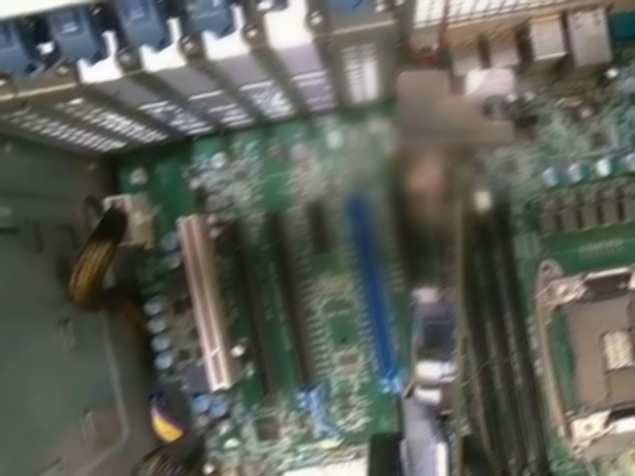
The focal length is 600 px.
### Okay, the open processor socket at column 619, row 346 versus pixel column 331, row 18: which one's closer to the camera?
pixel column 331, row 18

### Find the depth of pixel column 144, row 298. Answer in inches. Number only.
12.2

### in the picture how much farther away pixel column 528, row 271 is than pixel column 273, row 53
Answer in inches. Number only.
3.4

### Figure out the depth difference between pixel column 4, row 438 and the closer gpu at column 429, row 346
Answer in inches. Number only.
2.4

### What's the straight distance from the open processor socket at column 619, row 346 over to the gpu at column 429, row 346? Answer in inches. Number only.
7.4

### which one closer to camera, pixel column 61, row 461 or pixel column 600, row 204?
pixel column 61, row 461

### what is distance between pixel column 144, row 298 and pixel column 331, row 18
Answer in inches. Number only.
7.1

